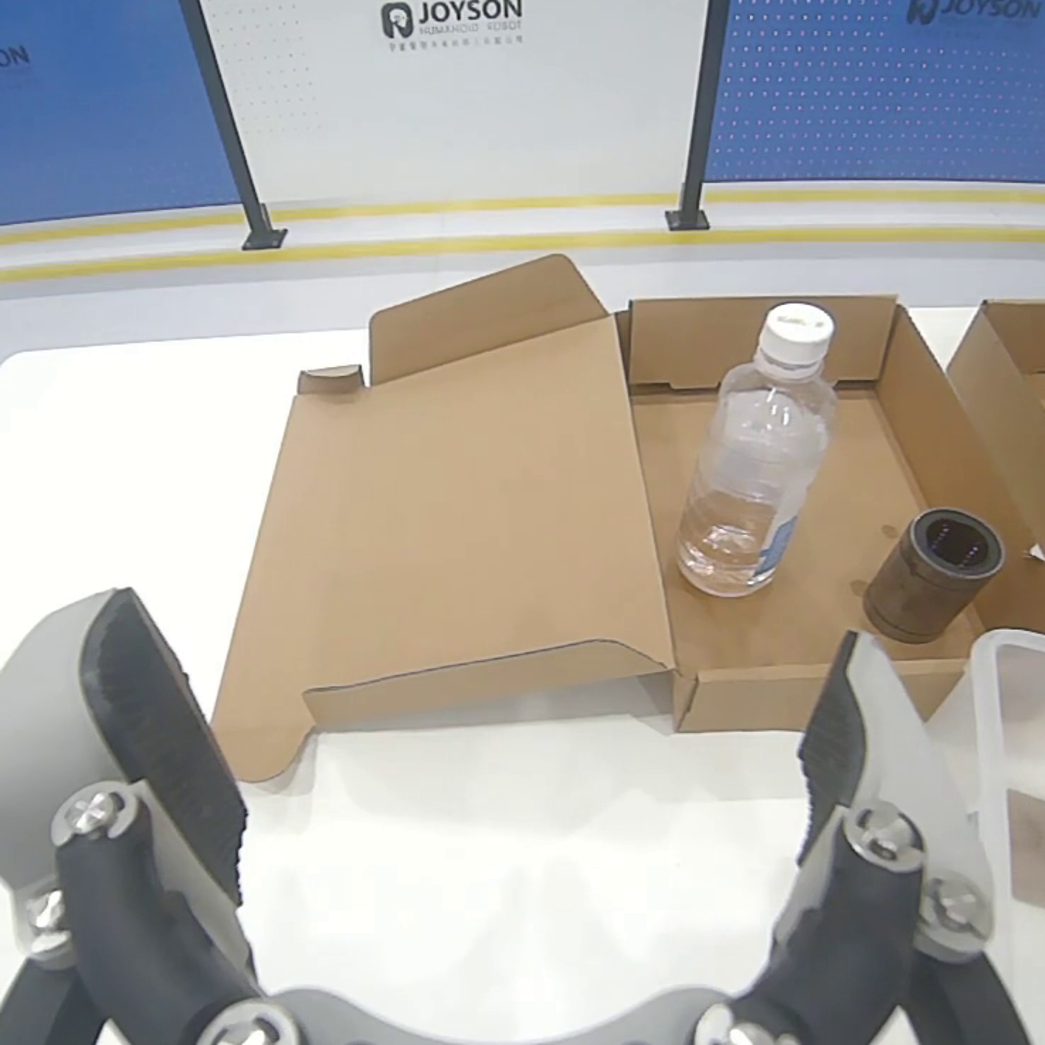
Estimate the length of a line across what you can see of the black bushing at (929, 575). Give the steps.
Real size ≈ 5.1 cm
Edge pixels: (896, 545), (966, 608)
Size in the image = √((966 - 896)² + (608 - 545)²) = 94 px
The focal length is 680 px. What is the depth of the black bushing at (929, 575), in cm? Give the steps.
Depth = focal length · real size / size in the image = 680 · 5.1 / 94 = 36.9 cm
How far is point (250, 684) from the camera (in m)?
0.41
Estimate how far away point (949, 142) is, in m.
2.09
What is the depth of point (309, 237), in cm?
230.3
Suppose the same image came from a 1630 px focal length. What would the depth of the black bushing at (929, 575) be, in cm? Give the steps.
Depth = focal length · real size / size in the image = 1630 · 5.1 / 94 = 88.4 cm
